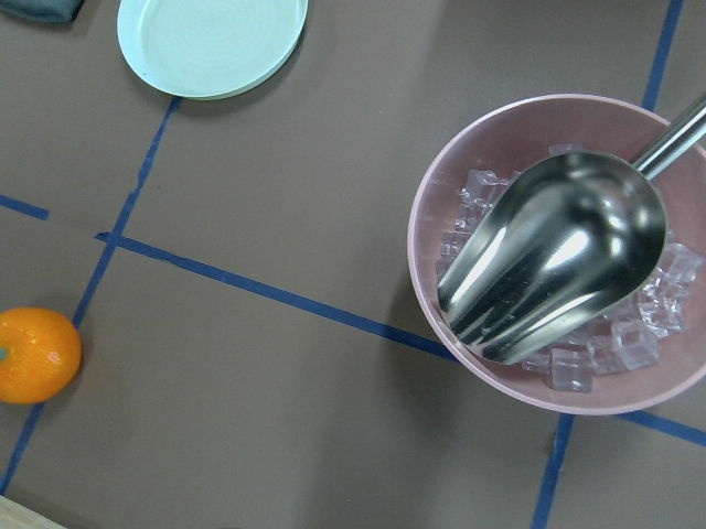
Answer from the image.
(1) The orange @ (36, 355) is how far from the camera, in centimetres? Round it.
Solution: The orange @ (36, 355) sits about 39 centimetres away.
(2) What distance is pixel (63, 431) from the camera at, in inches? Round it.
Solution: Depth: 17 inches.
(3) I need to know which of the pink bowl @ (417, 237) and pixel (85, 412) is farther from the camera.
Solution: That's pixel (85, 412).
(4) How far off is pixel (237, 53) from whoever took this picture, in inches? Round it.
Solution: About 19 inches from the camera.
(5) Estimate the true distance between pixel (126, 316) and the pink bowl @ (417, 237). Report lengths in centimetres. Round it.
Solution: Just about 27 centimetres.
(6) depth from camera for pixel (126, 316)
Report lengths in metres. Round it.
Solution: Maybe 0.44 metres.
